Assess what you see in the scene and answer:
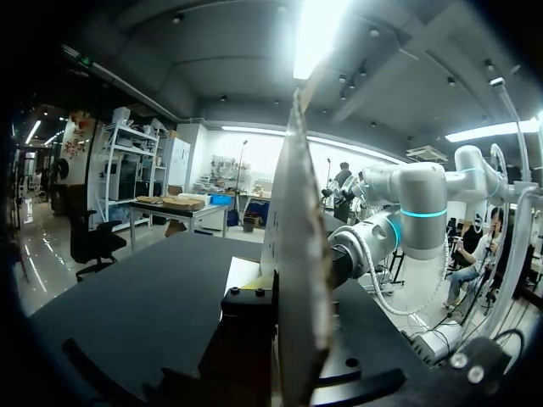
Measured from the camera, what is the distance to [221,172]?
4.655 m

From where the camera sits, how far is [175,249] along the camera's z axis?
0.528 meters

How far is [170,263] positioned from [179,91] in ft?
13.207

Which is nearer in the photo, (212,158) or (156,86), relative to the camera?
(156,86)

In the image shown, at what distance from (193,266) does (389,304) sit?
187.0 cm

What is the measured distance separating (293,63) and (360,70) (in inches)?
45.19

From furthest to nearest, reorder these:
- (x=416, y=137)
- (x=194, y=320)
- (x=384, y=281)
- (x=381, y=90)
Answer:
1. (x=416, y=137)
2. (x=381, y=90)
3. (x=384, y=281)
4. (x=194, y=320)

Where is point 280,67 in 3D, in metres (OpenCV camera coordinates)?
(0.019, -2.605, 2.496)

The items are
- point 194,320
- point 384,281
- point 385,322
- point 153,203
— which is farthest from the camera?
point 384,281

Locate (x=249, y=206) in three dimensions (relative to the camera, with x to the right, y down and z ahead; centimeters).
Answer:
(-70.2, -7.8, 422.0)

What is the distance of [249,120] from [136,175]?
9.686 feet

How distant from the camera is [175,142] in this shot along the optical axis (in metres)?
3.087

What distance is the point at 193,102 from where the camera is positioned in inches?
137.46

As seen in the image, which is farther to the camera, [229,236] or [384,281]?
[229,236]

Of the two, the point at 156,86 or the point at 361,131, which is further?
the point at 361,131

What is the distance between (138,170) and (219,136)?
260.3cm

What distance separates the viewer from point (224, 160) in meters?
4.625

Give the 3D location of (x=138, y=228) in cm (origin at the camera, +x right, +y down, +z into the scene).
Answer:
(-256.8, 34.3, 250.4)

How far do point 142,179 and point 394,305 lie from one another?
4426 mm

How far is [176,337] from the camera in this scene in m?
0.191

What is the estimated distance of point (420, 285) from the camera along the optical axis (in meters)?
1.750

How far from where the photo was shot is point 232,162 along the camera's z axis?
4.637 m

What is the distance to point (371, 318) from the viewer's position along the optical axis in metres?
0.299
